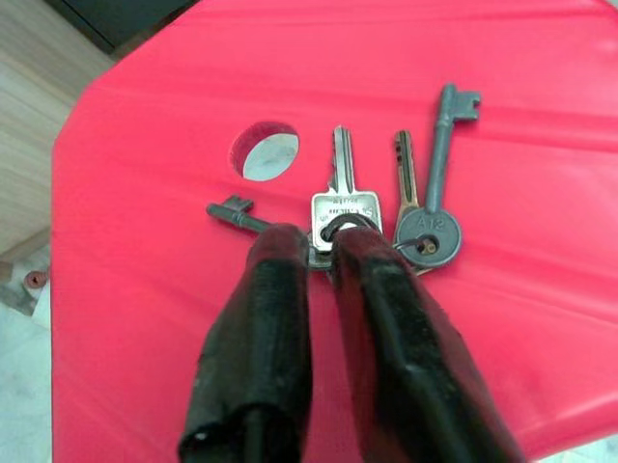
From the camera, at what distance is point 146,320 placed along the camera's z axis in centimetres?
15.8

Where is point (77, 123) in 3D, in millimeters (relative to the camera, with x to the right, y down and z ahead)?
(-146, -67, 247)

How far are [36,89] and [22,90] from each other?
18 millimetres

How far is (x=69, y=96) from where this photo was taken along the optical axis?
0.600 metres

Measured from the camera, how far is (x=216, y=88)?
0.204 meters

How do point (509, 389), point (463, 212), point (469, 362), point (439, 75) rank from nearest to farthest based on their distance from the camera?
1. point (469, 362)
2. point (509, 389)
3. point (463, 212)
4. point (439, 75)

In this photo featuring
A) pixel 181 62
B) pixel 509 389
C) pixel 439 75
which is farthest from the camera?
pixel 181 62

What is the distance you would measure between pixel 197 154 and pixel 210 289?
2.84 inches

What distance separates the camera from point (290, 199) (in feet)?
0.501

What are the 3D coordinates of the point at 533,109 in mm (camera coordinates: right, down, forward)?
(76, -40, 130)

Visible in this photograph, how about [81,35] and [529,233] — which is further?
[81,35]

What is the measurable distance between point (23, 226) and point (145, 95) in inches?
31.44

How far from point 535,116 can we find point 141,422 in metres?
0.176

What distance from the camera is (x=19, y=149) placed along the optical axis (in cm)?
66.7

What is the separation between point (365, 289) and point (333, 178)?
7.7cm

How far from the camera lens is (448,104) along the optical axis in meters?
0.133

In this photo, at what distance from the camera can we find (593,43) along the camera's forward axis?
13.2 centimetres

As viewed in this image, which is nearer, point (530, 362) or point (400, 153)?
point (530, 362)

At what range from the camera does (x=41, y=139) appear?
0.658 metres

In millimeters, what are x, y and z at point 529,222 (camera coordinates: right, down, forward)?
(66, -2, 115)

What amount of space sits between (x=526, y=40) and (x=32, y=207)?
92.0 cm

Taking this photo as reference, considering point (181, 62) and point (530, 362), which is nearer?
point (530, 362)

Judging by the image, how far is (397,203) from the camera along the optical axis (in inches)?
5.21
